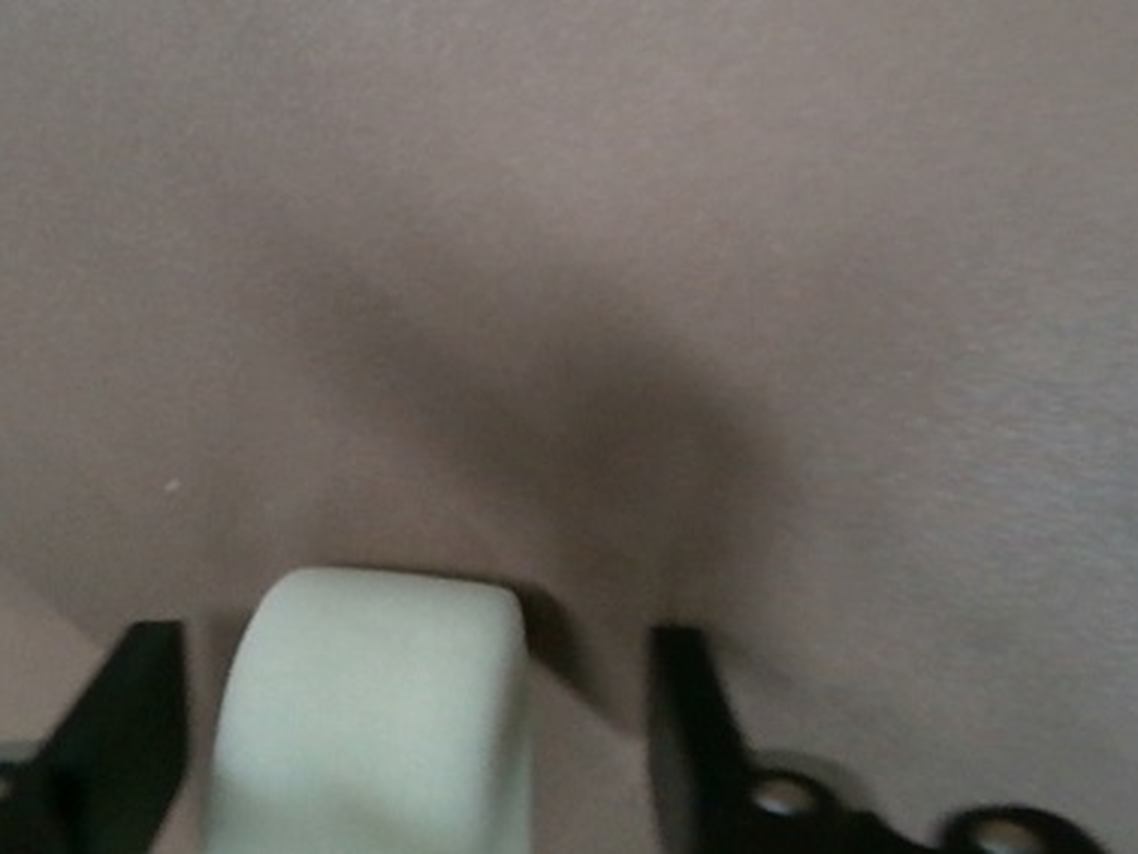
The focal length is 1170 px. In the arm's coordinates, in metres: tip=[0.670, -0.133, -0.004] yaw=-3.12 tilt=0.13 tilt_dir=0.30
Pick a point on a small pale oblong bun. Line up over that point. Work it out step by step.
Small pale oblong bun: pixel (363, 783)
Going straight down, the gripper lands at: (412, 723)
Error right in the picture: about 0.003 m
Error up in the picture: about 0.016 m (measured in the arm's xy plane; from this camera angle, the point appears below the landing spot)
Picture right, in the arm's axes = (cos(yaw), sin(yaw)) = (cos(-3.12), sin(-3.12)) = (-1.000, -0.022)
Picture up, in the arm's axes = (-sin(yaw), cos(yaw)) = (0.022, -1.000)
Move = error right * picture right + error up * picture up = 0.003 * (-1.000, -0.022) + 0.016 * (0.022, -1.000) = (-0.003, -0.016) m
New position = tip + move = (0.670, -0.133) + (-0.003, -0.016) = (0.667, -0.149) m
Distance to move = sqrt((-0.003)^2 + (-0.016)^2) = 0.016 m
Lined up to begin with (within 0.02 m)? 0.016 < 0.02, so yes
